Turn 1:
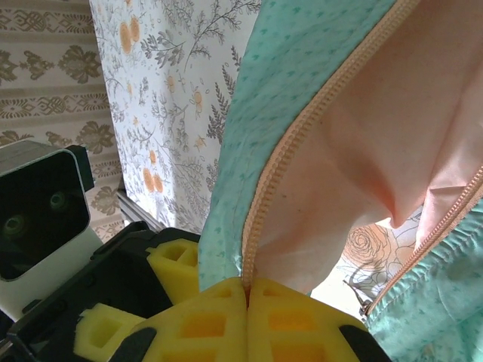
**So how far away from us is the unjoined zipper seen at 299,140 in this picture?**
7.3cm

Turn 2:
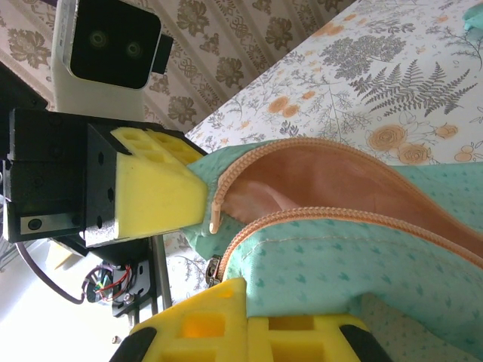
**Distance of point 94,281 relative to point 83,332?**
7.8cm

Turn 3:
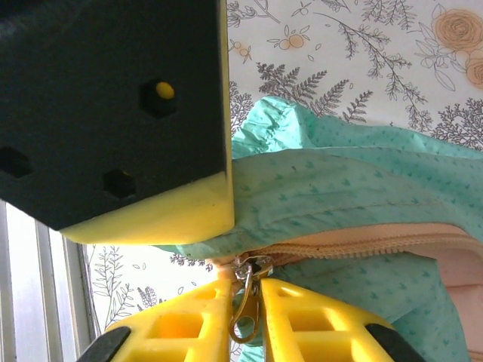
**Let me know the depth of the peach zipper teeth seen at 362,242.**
9.6cm

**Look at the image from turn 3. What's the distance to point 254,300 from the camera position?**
9.1cm

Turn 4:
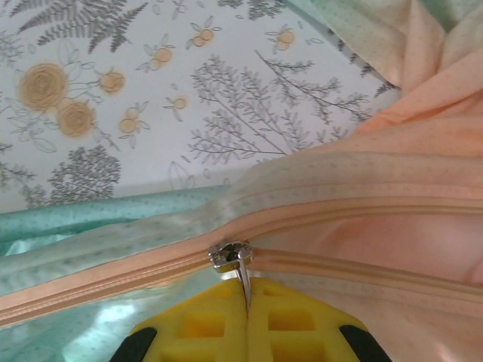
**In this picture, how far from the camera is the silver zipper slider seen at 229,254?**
8.7cm

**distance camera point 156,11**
23.2cm

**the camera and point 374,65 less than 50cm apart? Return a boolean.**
true

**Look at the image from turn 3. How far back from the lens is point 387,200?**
10.2cm

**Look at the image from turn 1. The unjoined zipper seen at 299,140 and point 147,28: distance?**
33.0cm

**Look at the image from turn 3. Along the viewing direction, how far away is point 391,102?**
21.8cm

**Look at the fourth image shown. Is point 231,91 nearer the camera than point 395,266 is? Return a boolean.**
false

